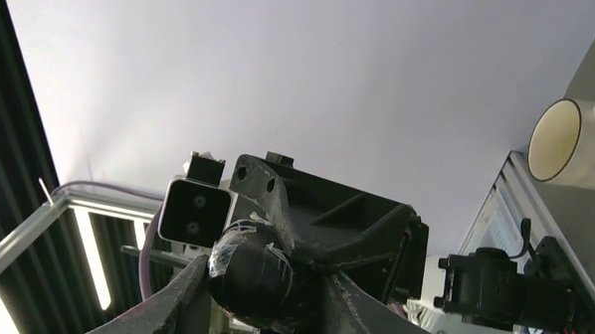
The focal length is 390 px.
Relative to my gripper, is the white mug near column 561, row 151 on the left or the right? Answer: right
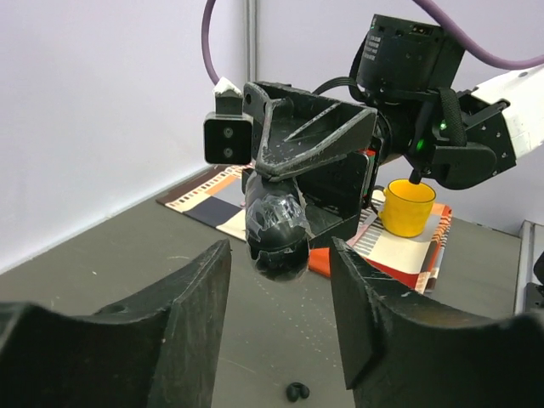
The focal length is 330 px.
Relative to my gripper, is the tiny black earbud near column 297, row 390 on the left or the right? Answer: right
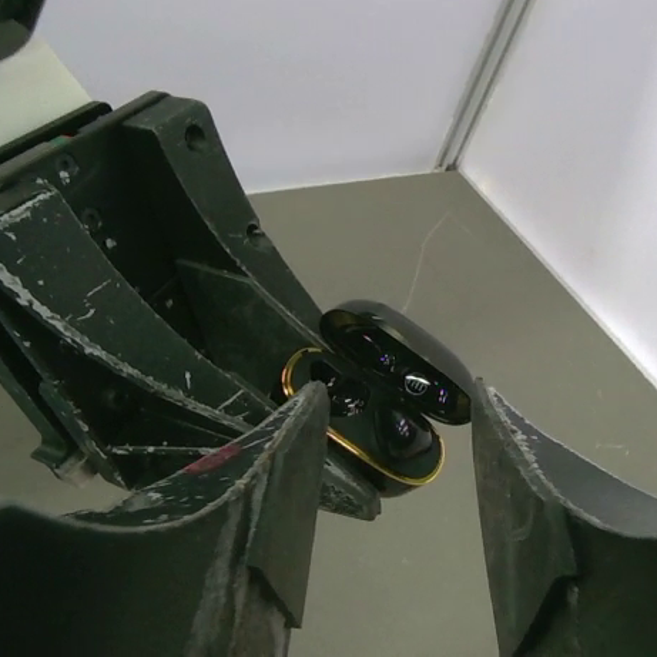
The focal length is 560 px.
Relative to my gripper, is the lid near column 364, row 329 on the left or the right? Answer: left
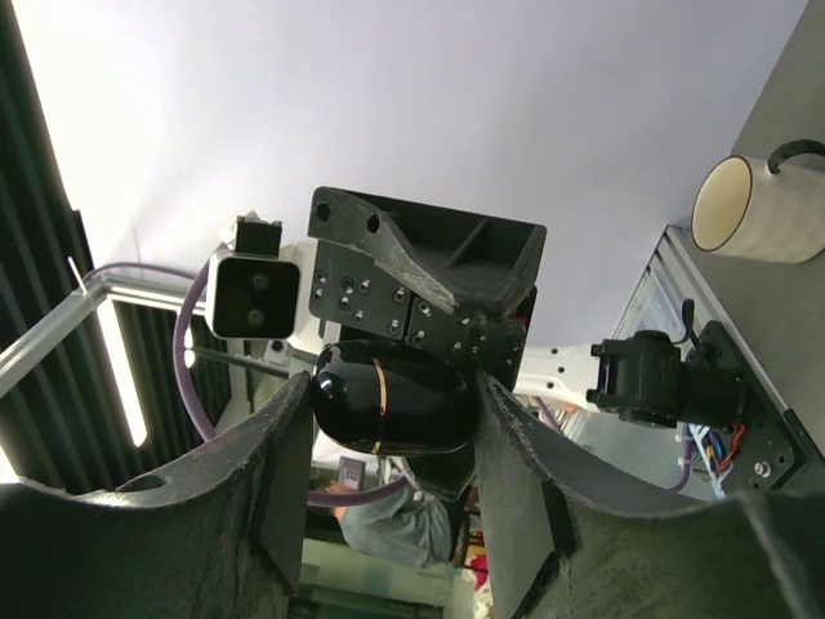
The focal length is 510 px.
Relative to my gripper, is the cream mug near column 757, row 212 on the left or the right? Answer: right
